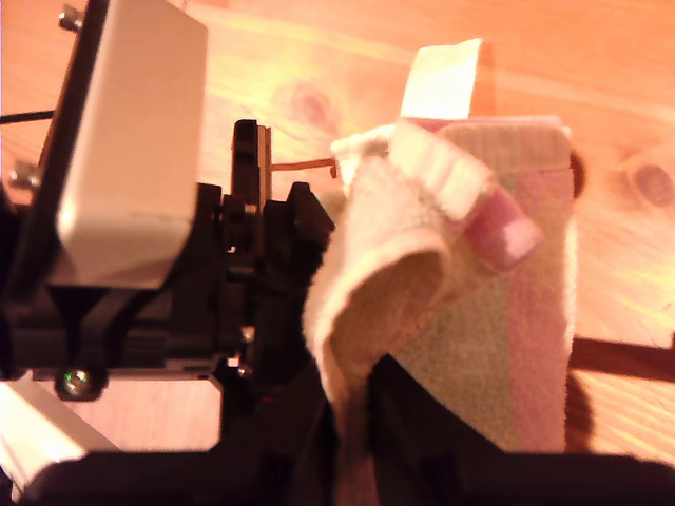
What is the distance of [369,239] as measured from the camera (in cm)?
10.6

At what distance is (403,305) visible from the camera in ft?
0.363

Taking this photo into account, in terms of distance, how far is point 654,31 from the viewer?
0.585 ft

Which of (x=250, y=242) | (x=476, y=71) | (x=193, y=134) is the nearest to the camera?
(x=193, y=134)

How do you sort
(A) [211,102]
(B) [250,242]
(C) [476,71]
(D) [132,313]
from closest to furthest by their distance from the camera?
(D) [132,313] < (B) [250,242] < (C) [476,71] < (A) [211,102]

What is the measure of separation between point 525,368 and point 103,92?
12.6 centimetres

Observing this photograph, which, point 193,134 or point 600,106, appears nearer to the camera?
point 193,134

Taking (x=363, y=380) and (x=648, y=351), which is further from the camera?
(x=648, y=351)

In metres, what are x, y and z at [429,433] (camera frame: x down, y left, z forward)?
(0.031, -0.015, 0.084)

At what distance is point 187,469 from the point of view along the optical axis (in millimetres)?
55

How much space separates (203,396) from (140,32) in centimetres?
24.8

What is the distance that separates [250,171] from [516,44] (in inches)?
4.83

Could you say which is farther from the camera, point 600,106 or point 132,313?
point 600,106

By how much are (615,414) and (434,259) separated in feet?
0.441

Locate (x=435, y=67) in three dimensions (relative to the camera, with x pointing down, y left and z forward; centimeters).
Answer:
(-8.4, -4.1, 21.7)

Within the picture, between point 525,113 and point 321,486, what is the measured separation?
170mm

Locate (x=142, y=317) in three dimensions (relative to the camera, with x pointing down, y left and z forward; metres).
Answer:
(0.019, 0.058, 0.140)

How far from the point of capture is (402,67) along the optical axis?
0.226 m

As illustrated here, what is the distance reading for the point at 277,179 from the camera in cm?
26.2

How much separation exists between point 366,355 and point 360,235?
2.7 centimetres

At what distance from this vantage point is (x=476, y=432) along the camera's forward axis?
3.35 inches

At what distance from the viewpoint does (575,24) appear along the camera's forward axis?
191 mm

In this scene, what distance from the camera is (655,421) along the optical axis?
7.25 inches
